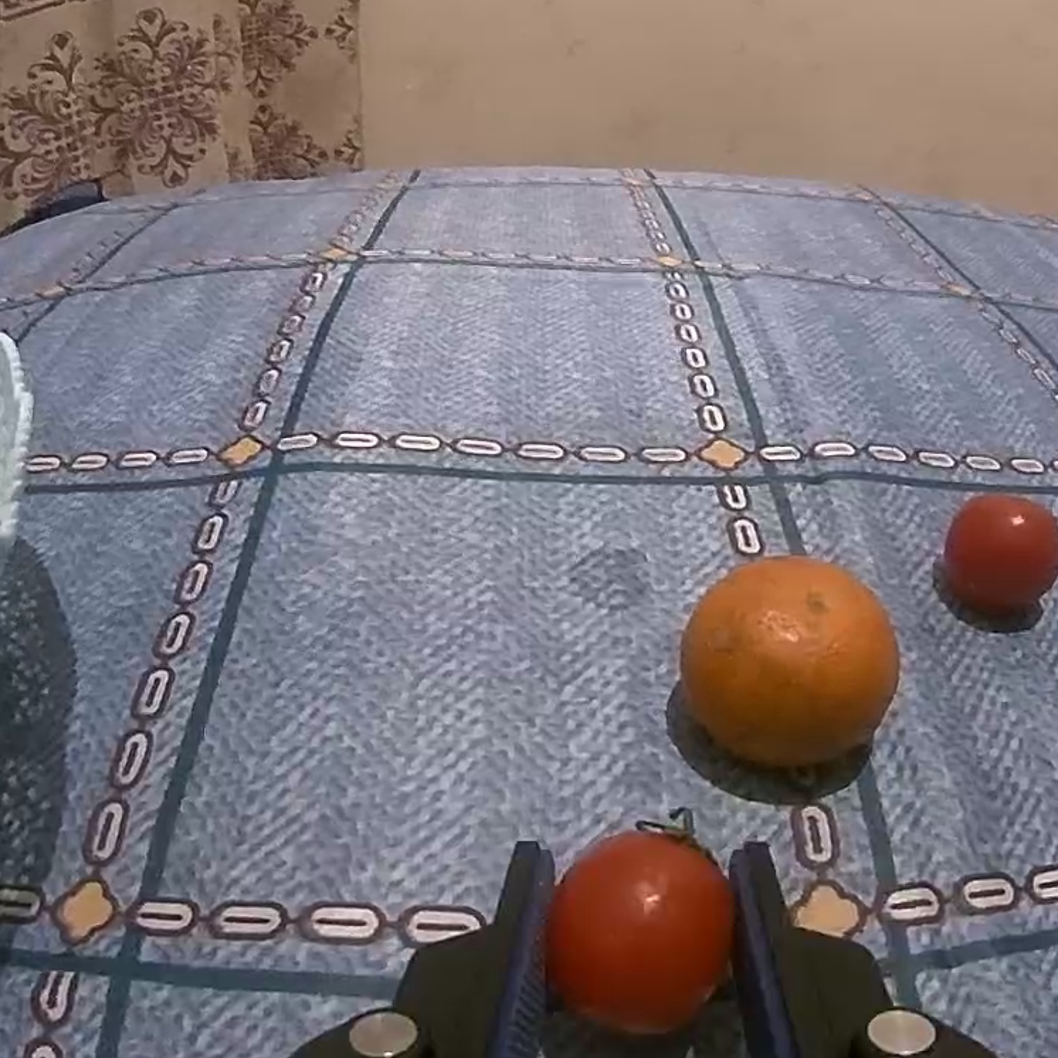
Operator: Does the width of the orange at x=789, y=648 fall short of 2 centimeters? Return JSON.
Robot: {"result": false}
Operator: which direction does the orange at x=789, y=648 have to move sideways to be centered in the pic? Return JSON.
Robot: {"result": "left"}
